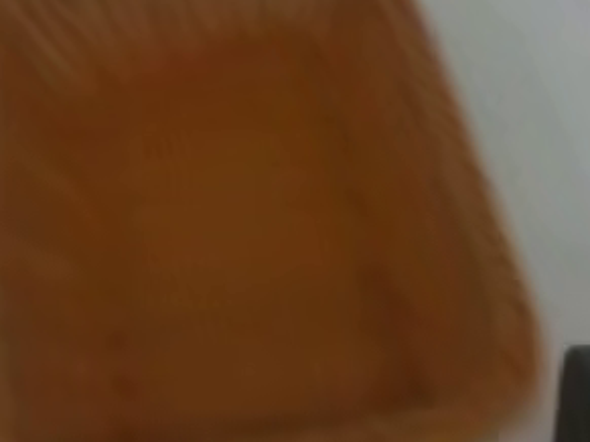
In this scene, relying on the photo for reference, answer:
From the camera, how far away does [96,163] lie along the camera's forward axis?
572 millimetres

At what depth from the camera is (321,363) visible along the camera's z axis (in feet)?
1.670

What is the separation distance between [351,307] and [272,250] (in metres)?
0.046

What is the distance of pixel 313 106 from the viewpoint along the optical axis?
58.5 centimetres

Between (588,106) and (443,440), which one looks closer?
(443,440)

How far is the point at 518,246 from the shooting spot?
547 mm

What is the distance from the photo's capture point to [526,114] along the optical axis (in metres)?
0.588

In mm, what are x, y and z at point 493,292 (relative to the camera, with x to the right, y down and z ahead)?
(68, 24, 429)

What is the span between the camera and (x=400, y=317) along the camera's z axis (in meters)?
0.509

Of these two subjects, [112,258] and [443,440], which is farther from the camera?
[112,258]

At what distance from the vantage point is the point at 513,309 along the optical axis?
0.425 meters

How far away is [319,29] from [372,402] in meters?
0.186

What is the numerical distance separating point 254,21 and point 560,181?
0.531 feet

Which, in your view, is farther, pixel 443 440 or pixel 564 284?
pixel 564 284

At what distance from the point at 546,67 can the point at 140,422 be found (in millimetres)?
262

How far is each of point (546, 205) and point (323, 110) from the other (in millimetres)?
110

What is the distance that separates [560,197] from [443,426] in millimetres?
182

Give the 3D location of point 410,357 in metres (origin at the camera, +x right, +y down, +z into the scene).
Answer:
(0.046, 0.054, 0.498)

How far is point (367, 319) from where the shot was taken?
1.697 feet

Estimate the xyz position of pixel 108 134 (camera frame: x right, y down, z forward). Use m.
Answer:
(-0.089, -0.041, 0.582)

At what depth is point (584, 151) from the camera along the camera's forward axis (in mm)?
573
